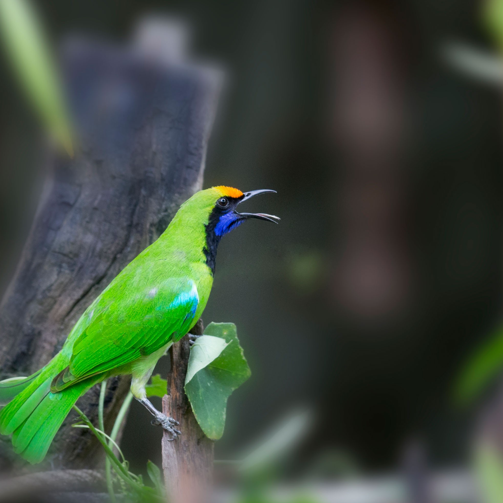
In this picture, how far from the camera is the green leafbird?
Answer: 0.454 m
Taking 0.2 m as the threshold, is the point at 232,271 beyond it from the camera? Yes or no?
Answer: yes
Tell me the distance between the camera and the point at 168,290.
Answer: 0.452 m
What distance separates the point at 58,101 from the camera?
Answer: 0.607 m
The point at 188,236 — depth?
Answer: 0.457 m
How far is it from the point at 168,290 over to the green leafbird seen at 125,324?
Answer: 0.026 m
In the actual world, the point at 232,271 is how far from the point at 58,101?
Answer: 0.181 m
